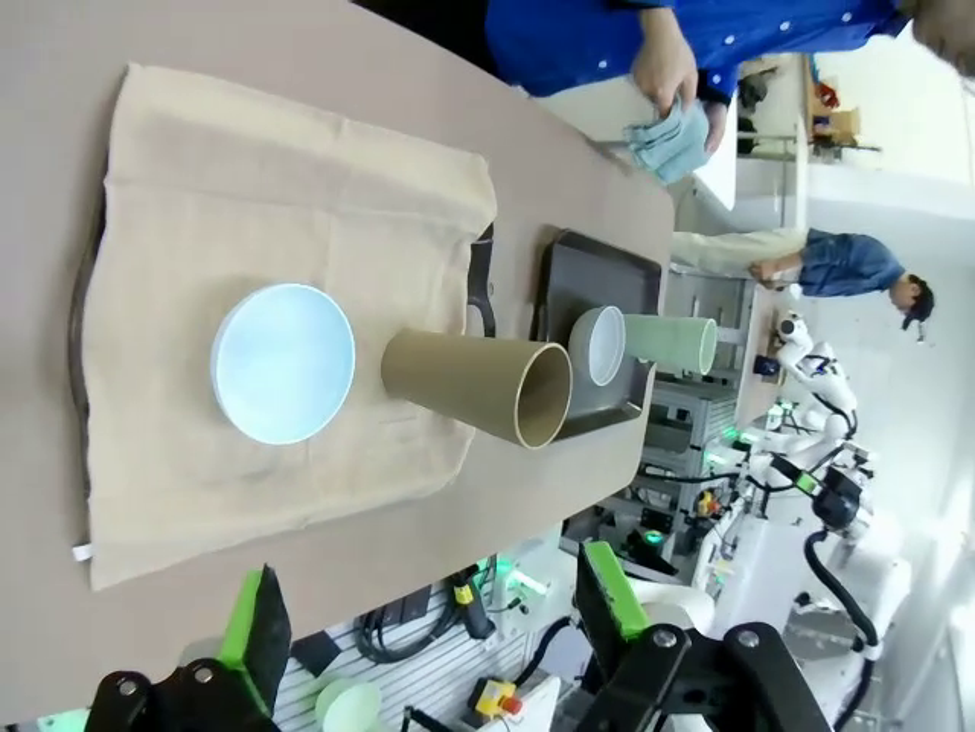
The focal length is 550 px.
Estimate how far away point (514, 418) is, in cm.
40.9
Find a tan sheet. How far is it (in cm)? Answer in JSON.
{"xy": [241, 189], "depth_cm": 36.1}
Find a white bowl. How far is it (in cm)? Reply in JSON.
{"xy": [597, 342], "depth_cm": 78.5}
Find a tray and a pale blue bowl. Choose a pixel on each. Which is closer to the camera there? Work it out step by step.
Tray: at (587, 273), depth ≈ 78.8 cm
Pale blue bowl: at (282, 357), depth ≈ 39.4 cm
Depths: 39.4 < 78.8
Answer: pale blue bowl
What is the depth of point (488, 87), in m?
0.559
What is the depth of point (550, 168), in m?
0.677
